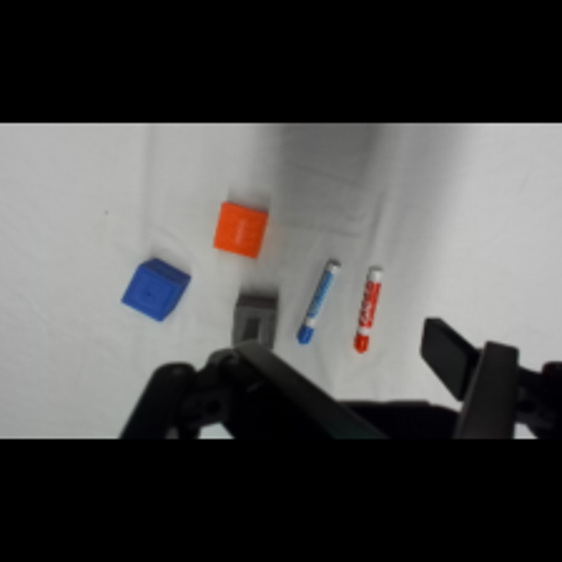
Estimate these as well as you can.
the blue cube width across: 5.9 centimetres
the blue cube camera depth: 37.3 centimetres
